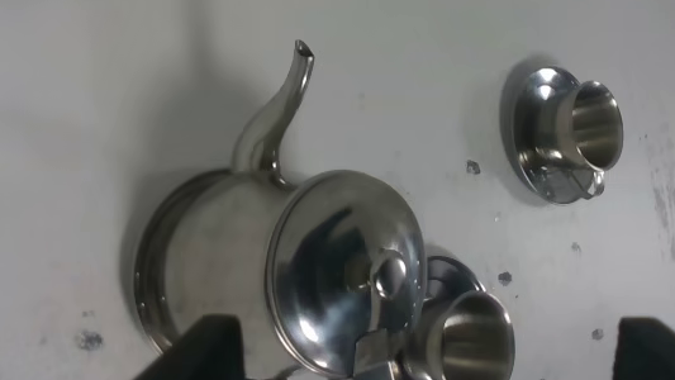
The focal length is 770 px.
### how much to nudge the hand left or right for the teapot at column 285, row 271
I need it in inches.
left by 1.8

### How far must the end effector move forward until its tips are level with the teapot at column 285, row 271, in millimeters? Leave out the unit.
121

